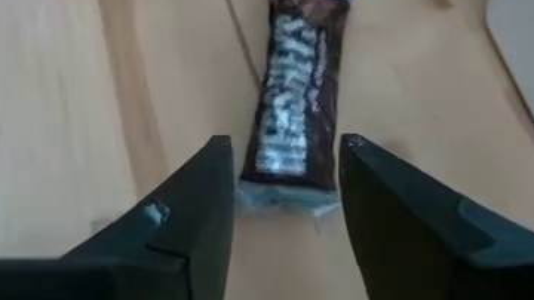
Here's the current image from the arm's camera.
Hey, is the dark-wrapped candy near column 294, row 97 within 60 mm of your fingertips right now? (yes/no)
yes
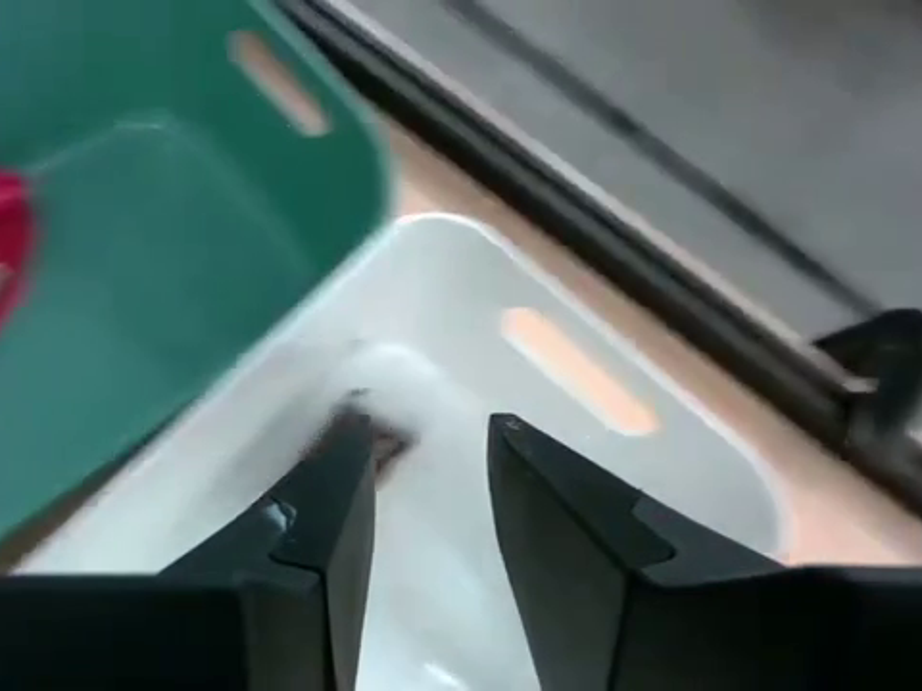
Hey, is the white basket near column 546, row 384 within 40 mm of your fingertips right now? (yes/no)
no
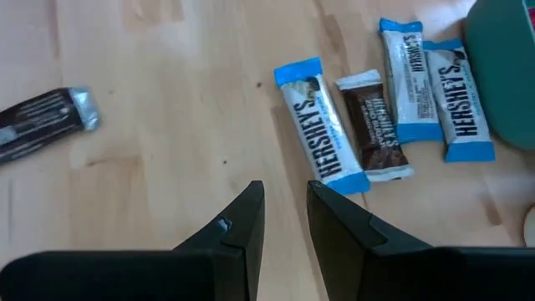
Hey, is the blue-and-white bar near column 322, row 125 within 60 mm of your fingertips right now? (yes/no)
no
